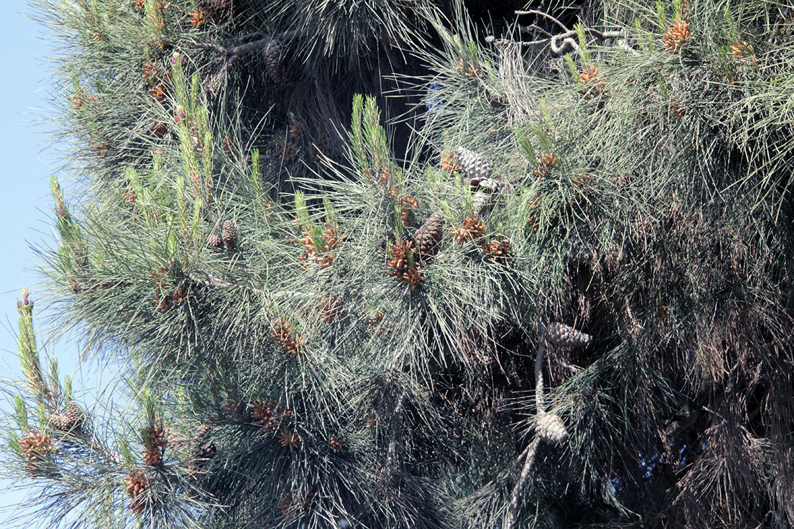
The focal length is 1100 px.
Q1. Depth reading at the pine cone at pixel (429, 235) (feet)?
A1. 5.3 ft

Q2. Figure out the length of the pine cone at pixel (429, 235). Report lengths in feet.
A2. 0.3 ft

Q3. is the pine cone at pixel (429, 235) thinner than 0.055 ft across
A3. No

